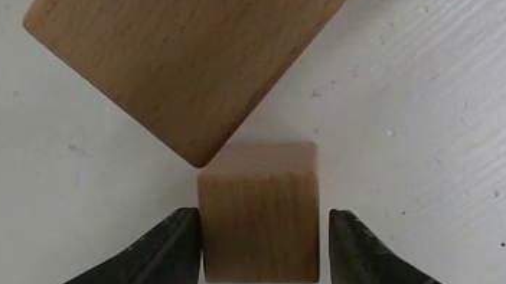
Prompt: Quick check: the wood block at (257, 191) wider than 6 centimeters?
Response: no

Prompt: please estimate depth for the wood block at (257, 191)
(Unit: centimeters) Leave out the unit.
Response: 13.8

